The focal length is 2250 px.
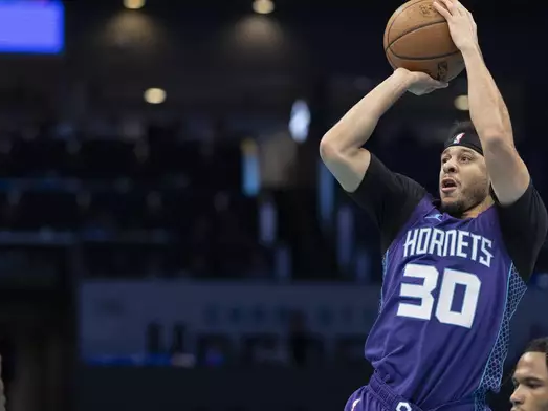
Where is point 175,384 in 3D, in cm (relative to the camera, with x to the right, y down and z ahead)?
(-103, 186, 2345)

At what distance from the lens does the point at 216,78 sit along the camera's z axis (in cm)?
3172

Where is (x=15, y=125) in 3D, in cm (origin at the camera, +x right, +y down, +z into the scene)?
(-420, -130, 3648)

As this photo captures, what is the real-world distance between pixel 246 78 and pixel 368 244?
6.17 metres

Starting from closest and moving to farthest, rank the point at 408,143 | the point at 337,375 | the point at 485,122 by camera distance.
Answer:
the point at 485,122 < the point at 337,375 < the point at 408,143

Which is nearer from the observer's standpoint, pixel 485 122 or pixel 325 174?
pixel 485 122

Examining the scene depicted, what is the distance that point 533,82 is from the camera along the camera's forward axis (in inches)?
1233

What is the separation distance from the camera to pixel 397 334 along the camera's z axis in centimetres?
832

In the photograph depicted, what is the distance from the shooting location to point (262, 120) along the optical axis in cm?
4397

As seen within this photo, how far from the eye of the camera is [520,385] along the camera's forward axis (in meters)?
8.05

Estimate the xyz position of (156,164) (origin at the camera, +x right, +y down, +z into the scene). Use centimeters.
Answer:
(-152, -53, 2904)

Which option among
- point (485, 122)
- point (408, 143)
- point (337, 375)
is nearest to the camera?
point (485, 122)

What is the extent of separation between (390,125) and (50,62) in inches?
432

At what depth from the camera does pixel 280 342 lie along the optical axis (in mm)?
24039

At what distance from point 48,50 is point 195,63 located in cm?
222

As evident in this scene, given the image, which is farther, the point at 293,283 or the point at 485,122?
the point at 293,283

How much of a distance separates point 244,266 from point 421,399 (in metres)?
17.0

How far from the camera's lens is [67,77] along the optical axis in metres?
31.6

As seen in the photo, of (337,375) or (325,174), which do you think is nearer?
(337,375)

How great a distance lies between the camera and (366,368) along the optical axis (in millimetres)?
23135

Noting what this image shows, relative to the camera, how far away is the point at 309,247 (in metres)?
26.4

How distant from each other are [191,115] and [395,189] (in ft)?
108

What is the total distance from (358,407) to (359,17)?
885 inches
